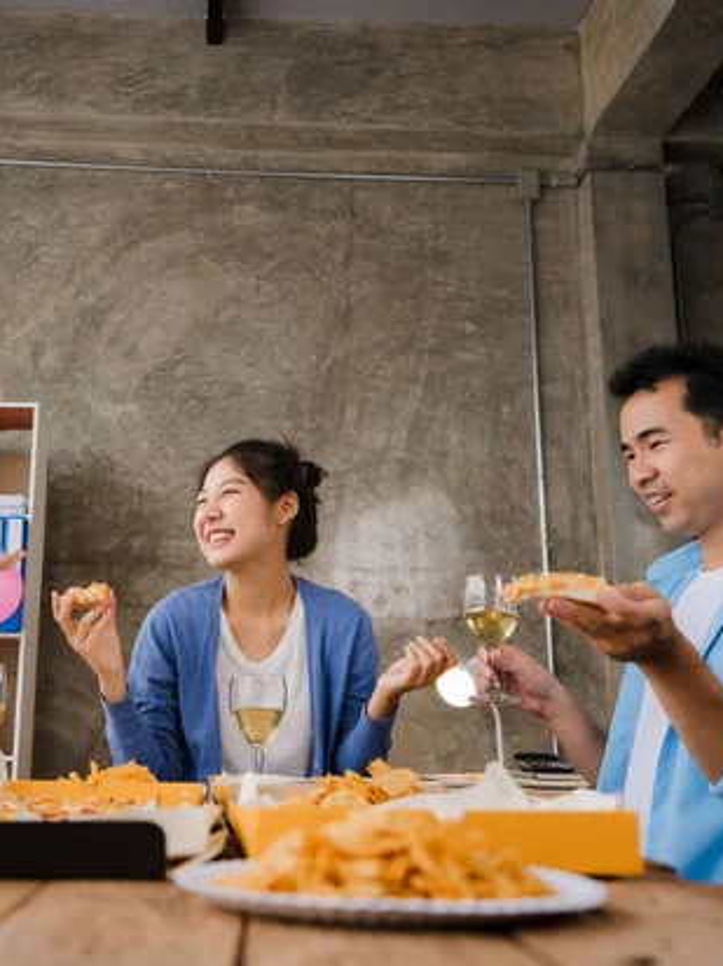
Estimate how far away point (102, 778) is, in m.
1.42
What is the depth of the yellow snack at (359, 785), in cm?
121.5
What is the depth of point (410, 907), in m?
0.70
